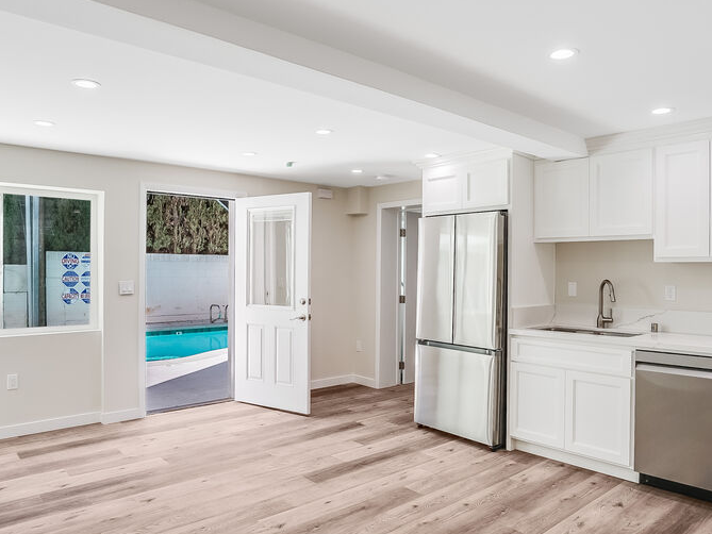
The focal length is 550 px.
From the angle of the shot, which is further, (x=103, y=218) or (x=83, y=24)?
(x=103, y=218)

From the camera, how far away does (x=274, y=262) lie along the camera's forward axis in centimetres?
546

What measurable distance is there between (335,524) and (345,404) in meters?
2.58

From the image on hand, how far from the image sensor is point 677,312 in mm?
3833

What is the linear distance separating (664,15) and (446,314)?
9.02ft

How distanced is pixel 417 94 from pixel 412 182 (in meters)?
3.15

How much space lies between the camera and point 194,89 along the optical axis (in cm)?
301

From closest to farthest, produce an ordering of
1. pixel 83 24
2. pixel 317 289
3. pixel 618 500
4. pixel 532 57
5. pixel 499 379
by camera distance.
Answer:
pixel 83 24 → pixel 532 57 → pixel 618 500 → pixel 499 379 → pixel 317 289

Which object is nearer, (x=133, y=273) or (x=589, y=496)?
(x=589, y=496)

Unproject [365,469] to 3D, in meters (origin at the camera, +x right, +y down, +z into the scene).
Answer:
(0.07, 1.39, 3.73)

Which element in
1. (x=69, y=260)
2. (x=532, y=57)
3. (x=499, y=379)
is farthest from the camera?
(x=69, y=260)

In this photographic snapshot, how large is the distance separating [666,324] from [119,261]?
449 centimetres

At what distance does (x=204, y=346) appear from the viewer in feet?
33.2

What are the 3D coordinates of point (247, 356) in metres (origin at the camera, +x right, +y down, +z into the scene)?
(-1.09, 0.91, 5.54)

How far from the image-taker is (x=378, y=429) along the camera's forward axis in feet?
15.3

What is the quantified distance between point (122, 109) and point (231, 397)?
332cm

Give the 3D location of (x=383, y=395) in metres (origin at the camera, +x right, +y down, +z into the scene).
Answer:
(0.31, 1.40, 5.93)

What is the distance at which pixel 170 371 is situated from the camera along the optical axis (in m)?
7.51

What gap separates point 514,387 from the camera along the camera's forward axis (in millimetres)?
4090

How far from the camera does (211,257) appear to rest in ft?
36.0

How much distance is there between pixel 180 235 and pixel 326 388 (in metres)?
4.68

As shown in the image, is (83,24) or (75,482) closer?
(83,24)

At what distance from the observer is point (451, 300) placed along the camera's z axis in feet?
14.5
